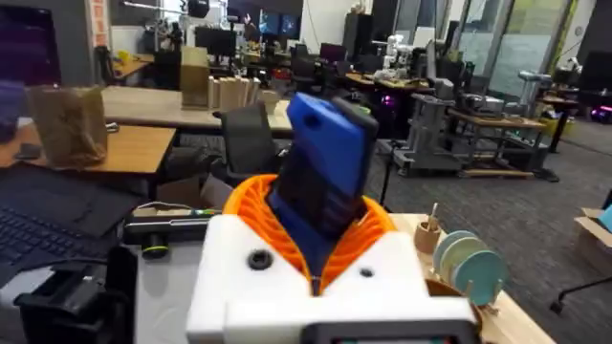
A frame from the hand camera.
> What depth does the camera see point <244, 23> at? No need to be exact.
around 5.94 metres
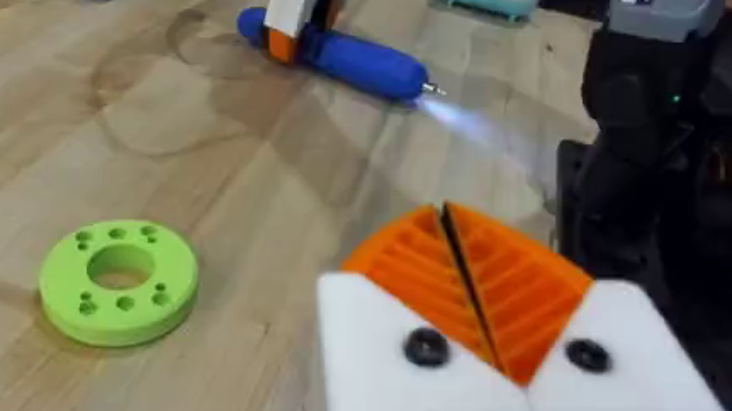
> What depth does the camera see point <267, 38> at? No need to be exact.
around 0.60 metres
